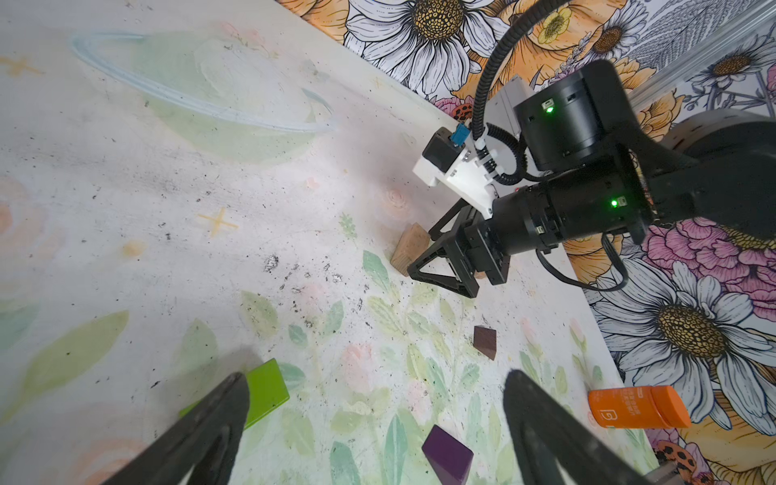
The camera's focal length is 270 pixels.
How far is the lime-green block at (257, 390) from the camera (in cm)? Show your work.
Actual span ≈ 2.9 cm
Edges: (246, 374), (271, 411)
Apparent span = √((271 − 246)² + (411 − 374)²) = 45 px
Distance from the camera = focal length × actual span / apparent span = 270 × 2.9 / 45 = 17.4 cm
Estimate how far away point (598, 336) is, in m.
0.605
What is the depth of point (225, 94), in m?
0.323
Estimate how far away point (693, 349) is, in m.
0.557
